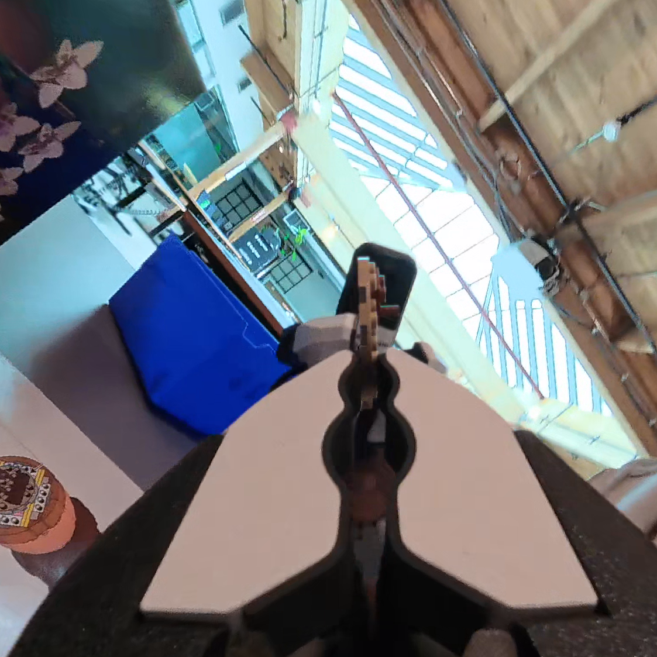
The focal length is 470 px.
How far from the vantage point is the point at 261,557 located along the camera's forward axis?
0.07 m

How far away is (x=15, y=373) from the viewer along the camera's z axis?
0.925 feet

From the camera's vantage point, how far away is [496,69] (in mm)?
4174

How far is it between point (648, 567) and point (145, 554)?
0.07m

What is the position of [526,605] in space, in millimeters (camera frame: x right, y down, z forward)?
(27, 38, 57)

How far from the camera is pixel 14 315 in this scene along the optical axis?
335mm

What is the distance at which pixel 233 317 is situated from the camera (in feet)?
1.30

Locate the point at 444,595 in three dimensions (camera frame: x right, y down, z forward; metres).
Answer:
(0.017, 0.038, 0.061)

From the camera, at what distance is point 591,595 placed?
0.06 metres

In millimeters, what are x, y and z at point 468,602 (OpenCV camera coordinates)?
(20, 38, 58)

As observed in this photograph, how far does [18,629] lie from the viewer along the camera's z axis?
0.518ft

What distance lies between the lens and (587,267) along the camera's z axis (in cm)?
426.3

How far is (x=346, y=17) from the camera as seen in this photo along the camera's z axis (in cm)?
545.1
